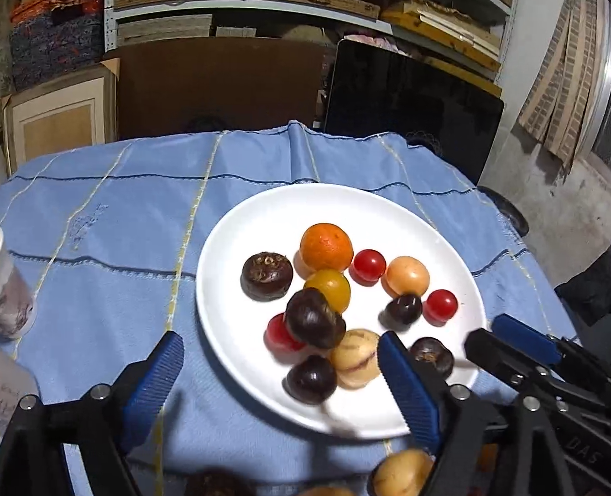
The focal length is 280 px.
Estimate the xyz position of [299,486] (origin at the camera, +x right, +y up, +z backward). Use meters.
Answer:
(0.000, -0.151, -0.131)

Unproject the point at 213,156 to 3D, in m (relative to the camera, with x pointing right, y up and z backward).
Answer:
(-0.131, 0.135, -0.380)

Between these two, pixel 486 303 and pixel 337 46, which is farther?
pixel 337 46

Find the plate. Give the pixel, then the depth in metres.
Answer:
[237,253], 0.238 metres

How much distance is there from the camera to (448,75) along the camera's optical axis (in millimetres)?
974

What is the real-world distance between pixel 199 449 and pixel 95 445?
0.411ft

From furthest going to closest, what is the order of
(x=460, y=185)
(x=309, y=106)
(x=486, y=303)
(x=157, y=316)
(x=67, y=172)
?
(x=309, y=106) → (x=460, y=185) → (x=67, y=172) → (x=486, y=303) → (x=157, y=316)

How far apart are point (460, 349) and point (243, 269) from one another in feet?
0.655

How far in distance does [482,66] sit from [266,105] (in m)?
1.201

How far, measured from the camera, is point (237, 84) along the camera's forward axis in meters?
0.959

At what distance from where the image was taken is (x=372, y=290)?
0.252 metres

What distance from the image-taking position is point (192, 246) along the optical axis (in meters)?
0.257

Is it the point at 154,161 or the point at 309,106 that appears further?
the point at 309,106

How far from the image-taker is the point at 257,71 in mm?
944

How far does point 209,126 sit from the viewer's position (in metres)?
1.037

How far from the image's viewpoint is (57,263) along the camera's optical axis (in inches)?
8.03

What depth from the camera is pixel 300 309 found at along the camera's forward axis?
0.529 ft

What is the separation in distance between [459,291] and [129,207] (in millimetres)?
374
